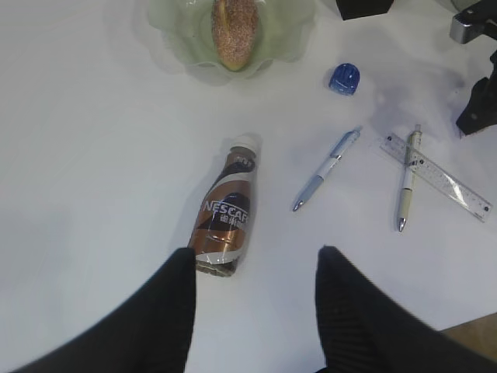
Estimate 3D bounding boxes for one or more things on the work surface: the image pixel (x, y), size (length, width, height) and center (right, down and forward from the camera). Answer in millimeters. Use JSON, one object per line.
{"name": "blue bottle cap", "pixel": [345, 80], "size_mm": [37, 36, 18], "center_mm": [131, -145, 518]}

